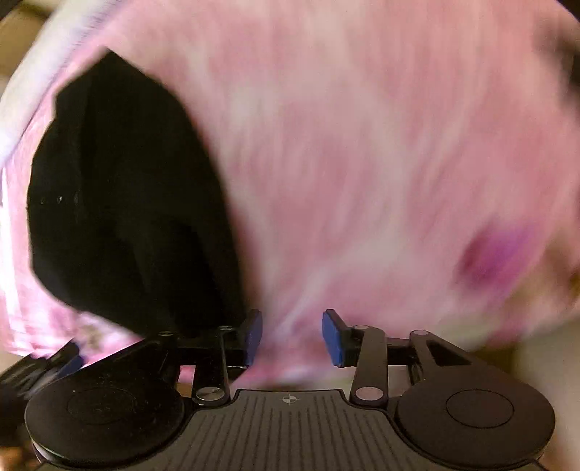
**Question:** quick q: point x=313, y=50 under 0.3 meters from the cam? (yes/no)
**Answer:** Yes

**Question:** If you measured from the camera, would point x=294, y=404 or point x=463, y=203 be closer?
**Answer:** point x=294, y=404

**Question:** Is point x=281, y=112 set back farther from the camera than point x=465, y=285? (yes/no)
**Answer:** Yes

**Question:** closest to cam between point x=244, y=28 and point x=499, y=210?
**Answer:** point x=499, y=210

